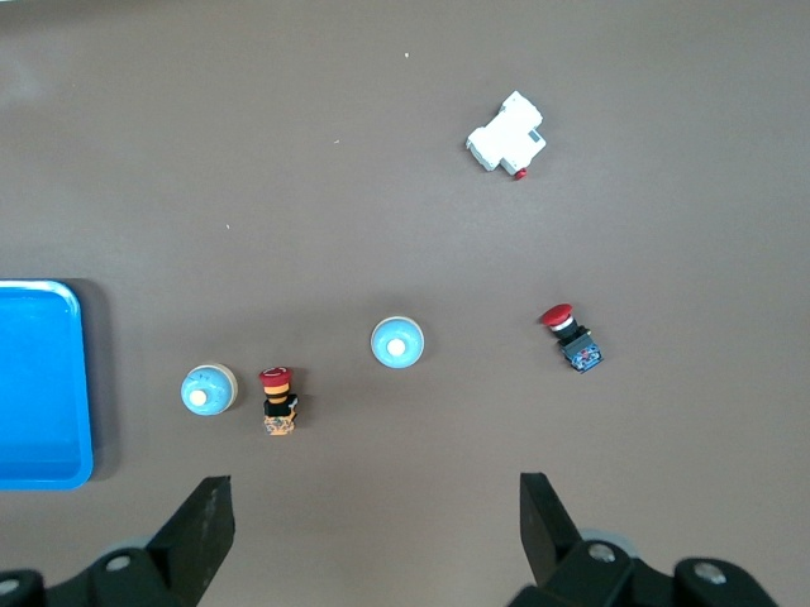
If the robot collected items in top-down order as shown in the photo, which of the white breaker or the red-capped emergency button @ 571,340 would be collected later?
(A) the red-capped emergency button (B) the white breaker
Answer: A
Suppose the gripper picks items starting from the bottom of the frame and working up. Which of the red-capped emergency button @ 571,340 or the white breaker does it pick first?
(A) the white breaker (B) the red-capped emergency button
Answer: B
